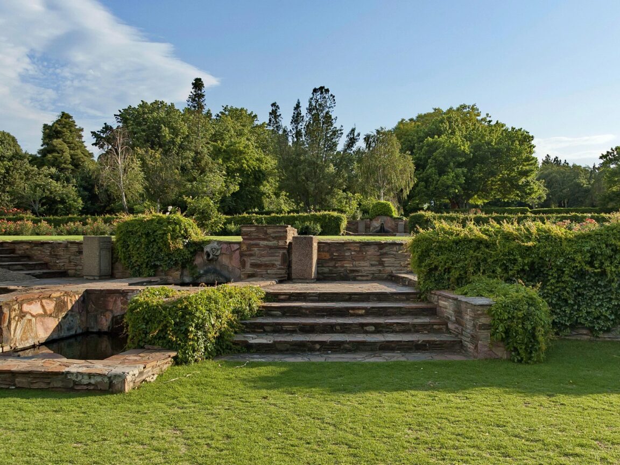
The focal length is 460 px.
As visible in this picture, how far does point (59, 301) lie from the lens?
24.2 ft

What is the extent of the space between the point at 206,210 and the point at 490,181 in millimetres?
30134

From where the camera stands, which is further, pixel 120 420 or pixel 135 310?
pixel 135 310

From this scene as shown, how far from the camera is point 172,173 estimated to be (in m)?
29.7

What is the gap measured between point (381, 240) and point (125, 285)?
5.37 m

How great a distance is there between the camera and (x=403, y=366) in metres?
5.21

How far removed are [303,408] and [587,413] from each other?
235 centimetres

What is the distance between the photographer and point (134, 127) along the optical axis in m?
35.6

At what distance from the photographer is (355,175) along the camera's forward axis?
3374 cm

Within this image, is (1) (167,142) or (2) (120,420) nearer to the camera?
(2) (120,420)

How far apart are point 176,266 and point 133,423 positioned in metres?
6.49

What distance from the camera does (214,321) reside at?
230 inches

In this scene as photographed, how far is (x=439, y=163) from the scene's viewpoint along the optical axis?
37331mm

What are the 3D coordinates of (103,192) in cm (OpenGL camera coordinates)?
(-1463, 281, -3373)

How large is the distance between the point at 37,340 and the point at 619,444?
7109 millimetres

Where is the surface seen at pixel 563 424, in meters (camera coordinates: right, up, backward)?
(1.95, -1.48, -3.46)

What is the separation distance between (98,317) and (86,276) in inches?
97.2

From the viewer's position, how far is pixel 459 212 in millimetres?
30418

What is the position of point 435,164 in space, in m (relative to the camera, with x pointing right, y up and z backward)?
(10.23, 5.52, -37.26)

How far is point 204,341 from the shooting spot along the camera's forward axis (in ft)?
18.5

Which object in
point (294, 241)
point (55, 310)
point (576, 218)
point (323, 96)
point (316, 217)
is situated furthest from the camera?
point (323, 96)

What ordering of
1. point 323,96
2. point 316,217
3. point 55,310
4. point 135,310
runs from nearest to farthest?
point 135,310
point 55,310
point 316,217
point 323,96

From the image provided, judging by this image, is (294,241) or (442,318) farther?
(294,241)
